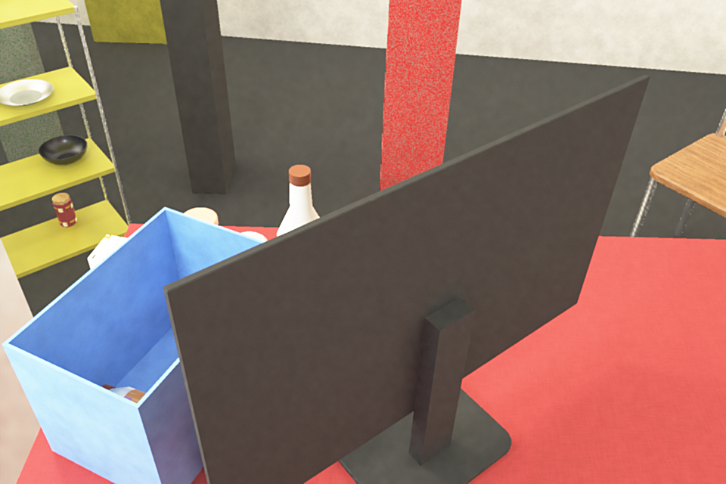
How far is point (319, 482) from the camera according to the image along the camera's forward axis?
918mm

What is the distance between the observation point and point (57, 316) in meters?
0.865

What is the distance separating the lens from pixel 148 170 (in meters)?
2.994

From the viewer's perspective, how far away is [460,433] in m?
0.967

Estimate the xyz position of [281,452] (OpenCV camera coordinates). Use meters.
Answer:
(-0.087, 0.226, 0.732)

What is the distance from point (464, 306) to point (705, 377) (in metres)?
0.530

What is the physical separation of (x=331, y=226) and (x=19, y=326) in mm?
1141

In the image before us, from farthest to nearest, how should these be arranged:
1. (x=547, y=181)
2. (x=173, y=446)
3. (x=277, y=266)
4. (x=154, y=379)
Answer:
(x=154, y=379) > (x=173, y=446) > (x=547, y=181) > (x=277, y=266)

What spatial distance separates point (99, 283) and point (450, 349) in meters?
0.479

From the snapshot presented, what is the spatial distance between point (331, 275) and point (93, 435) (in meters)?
0.428

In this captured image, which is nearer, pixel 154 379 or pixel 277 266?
pixel 277 266

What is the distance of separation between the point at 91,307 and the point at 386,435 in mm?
442

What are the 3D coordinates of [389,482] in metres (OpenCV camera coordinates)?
(0.035, 0.319, 0.907)

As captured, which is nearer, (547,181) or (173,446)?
(547,181)

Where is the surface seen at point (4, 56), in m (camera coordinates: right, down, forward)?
(-1.395, -0.722, 2.650)

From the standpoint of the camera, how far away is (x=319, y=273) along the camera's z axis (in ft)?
1.996

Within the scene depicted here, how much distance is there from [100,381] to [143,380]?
0.067 metres

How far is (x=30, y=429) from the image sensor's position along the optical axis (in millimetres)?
1521

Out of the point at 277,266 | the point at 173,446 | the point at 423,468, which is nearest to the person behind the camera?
the point at 277,266

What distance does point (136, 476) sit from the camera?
858 mm

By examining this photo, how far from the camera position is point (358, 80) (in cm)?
369.4

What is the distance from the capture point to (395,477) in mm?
912

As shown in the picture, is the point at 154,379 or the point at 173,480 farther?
the point at 154,379
